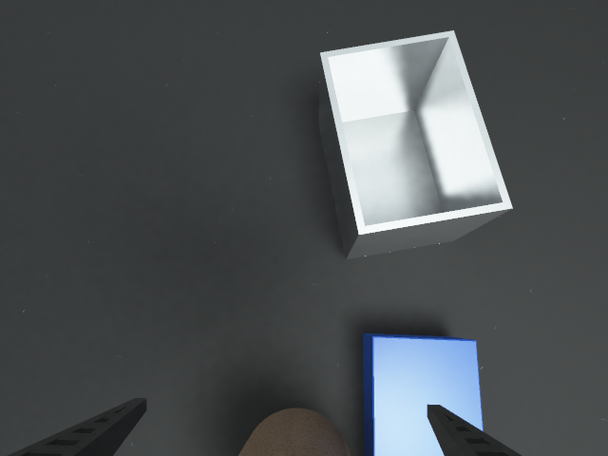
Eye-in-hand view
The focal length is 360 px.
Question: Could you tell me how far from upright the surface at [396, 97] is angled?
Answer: 0°

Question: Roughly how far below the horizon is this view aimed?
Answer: 76°

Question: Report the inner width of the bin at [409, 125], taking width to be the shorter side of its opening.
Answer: 8 cm

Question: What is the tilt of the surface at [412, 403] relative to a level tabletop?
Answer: 0°

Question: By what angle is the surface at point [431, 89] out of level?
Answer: 90°

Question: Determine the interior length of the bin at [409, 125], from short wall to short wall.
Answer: 12 cm

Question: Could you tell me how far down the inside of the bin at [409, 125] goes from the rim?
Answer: 9 cm

